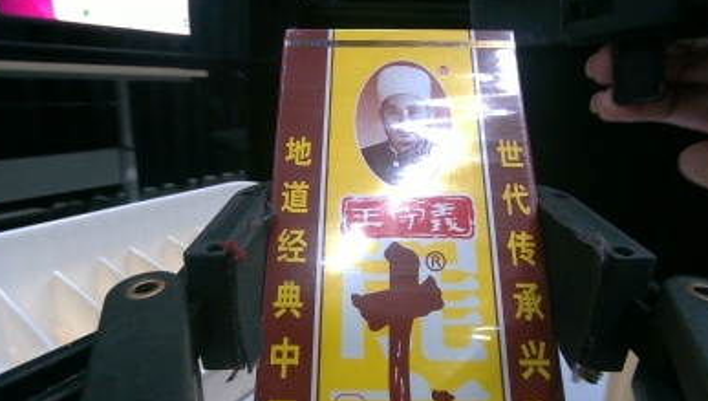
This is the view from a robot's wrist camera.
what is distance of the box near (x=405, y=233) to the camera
76 millimeters
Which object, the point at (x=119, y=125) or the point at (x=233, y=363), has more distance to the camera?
The point at (x=119, y=125)
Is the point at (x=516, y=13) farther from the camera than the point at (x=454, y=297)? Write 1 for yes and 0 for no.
1
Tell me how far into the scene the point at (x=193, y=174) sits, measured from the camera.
2568 millimeters
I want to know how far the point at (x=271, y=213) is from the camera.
77 millimeters
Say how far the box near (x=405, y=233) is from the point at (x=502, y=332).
24 millimeters
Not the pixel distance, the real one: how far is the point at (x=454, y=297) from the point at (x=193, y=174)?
2714 millimeters
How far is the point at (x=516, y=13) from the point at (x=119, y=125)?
1810 millimeters
